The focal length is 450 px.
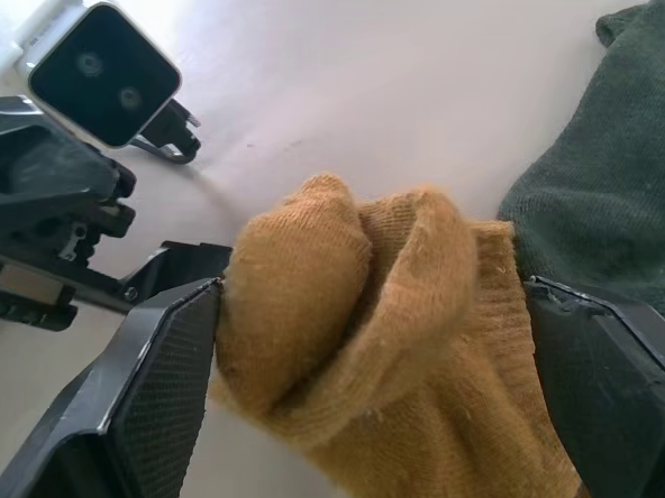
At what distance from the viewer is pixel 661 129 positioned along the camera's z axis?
154mm

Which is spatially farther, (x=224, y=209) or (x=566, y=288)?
(x=224, y=209)

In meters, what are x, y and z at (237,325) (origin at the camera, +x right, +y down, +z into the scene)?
(-0.020, 0.016, 0.094)

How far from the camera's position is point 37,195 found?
9.3 centimetres

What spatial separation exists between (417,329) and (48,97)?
0.141 meters

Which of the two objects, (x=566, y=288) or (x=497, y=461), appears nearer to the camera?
(x=566, y=288)

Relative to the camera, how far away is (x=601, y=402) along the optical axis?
0.228ft

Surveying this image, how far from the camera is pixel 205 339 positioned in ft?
0.286

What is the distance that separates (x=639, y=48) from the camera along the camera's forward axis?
0.171 meters

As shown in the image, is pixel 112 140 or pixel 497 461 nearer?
pixel 497 461

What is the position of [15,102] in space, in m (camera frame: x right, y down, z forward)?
(-0.078, -0.036, 0.106)

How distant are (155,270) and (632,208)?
0.172 m

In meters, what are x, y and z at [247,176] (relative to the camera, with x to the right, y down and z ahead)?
(-0.041, -0.035, 0.215)

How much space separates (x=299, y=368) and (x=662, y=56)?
7.16 inches

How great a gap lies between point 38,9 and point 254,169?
0.102 meters

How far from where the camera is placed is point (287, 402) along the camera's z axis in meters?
0.096

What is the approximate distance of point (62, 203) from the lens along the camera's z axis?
9.3 centimetres

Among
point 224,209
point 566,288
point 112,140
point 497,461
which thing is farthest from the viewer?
point 224,209

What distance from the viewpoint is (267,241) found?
0.095 meters

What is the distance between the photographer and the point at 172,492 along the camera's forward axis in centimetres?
7.0

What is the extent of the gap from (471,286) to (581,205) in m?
0.080

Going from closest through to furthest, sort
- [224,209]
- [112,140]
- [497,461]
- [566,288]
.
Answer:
[566,288], [497,461], [112,140], [224,209]

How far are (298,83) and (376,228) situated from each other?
0.164 meters
